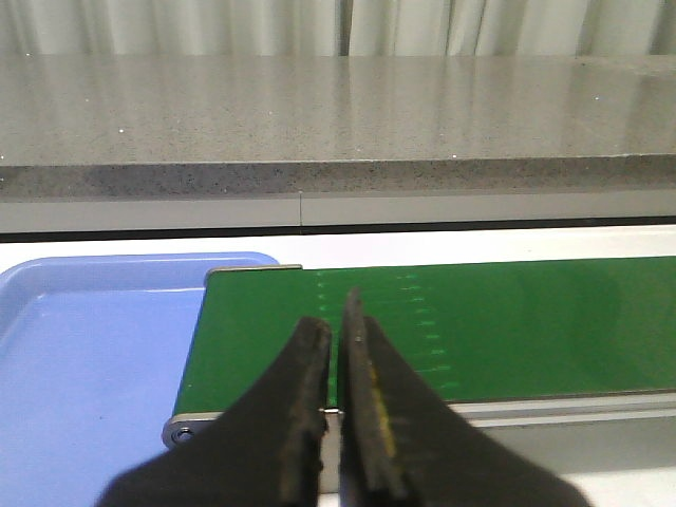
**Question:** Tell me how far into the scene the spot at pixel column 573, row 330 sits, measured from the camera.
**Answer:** 36.7 cm

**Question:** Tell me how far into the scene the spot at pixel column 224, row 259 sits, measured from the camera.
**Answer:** 51.3 cm

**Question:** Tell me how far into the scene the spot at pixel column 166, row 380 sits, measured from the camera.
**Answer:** 40.8 cm

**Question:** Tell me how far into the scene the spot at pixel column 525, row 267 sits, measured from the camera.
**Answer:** 43.6 cm

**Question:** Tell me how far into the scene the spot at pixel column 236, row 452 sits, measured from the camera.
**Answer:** 6.5 cm

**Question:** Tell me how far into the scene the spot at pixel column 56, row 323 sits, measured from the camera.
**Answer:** 46.9 cm

